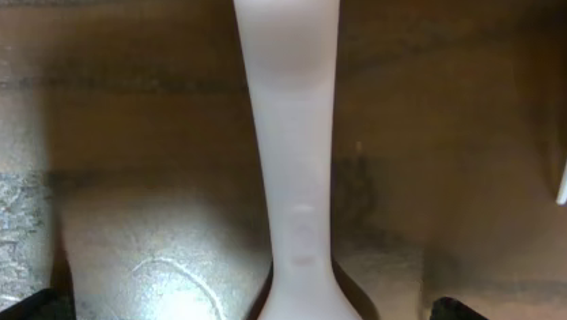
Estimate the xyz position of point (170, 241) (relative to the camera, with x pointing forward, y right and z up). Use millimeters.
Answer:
(93, -24, -17)

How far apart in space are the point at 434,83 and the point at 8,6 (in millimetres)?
81

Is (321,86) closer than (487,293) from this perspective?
Yes

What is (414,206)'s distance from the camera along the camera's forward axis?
0.098 m

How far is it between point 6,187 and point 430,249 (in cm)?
9.2

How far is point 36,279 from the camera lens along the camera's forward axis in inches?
3.58

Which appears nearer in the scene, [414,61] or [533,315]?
[414,61]

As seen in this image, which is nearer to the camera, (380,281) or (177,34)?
(177,34)

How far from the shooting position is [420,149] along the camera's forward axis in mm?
94

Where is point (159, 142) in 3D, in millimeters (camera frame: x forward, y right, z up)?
(86, -25, 4)

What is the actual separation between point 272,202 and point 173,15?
42 mm

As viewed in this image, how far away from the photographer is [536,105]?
95 millimetres

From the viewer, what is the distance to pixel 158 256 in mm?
93

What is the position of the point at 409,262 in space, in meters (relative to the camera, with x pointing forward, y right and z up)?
(0.102, 0.028, -0.023)

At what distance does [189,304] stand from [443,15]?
0.080m

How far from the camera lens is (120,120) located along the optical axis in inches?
3.29

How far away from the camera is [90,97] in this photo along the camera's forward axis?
82 millimetres

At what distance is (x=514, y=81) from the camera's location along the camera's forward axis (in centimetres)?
9.3

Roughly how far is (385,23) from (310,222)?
0.042 metres

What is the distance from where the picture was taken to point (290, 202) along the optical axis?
0.093 meters

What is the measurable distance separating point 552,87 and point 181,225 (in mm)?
81
